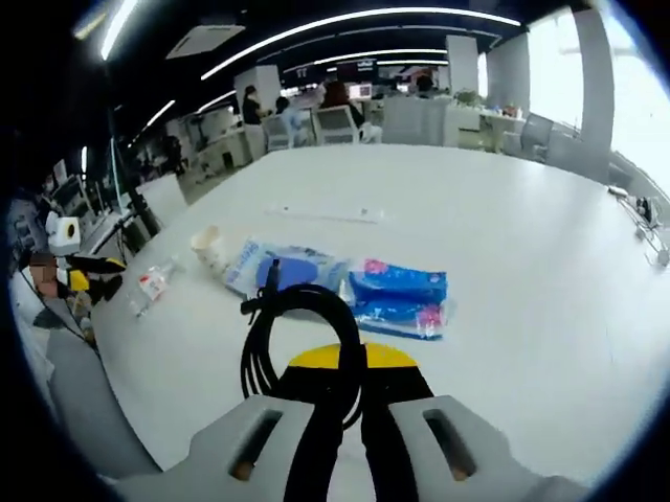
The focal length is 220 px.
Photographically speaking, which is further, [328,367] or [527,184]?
[527,184]

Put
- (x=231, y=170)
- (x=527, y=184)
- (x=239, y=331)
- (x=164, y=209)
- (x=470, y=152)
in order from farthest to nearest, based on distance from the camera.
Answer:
(x=231, y=170) > (x=164, y=209) > (x=470, y=152) > (x=527, y=184) > (x=239, y=331)

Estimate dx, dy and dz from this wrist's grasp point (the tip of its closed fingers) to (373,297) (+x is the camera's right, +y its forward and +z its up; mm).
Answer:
(21, 147, -13)

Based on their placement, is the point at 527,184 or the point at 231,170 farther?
the point at 231,170

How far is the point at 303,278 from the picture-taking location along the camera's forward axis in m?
0.32

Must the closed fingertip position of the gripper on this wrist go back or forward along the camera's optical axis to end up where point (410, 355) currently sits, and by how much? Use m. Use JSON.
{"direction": "forward", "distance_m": 0.095}

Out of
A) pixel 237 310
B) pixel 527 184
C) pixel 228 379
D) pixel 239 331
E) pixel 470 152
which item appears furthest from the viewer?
pixel 470 152

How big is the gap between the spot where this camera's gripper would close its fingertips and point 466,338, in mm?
172

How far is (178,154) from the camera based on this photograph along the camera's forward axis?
3.59 meters

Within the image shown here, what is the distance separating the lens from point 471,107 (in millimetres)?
2423

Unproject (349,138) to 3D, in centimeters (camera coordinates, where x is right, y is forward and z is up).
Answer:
(1.3, 226.1, 115.8)

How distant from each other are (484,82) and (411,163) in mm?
5617

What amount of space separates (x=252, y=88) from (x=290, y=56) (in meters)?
2.54

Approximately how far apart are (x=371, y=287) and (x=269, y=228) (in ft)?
0.98

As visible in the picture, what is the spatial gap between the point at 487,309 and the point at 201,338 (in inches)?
16.37

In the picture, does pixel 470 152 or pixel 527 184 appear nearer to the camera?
pixel 527 184

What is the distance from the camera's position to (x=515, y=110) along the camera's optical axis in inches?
81.81

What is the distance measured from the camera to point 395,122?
4.445 feet

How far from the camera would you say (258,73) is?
3.84 m

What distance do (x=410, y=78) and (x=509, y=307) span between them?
5983 mm

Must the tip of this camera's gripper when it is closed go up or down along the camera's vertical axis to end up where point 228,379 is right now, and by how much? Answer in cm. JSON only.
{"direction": "down", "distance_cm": 11.8}

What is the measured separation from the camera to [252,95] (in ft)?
8.90

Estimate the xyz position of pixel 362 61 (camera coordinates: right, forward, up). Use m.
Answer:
(0.216, 2.426, 2.665)

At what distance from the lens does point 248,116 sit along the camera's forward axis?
9.430 feet

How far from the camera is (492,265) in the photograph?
0.30 meters

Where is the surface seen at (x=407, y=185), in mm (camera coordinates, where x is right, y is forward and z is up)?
(155, 548, 150)

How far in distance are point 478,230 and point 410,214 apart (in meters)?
0.14
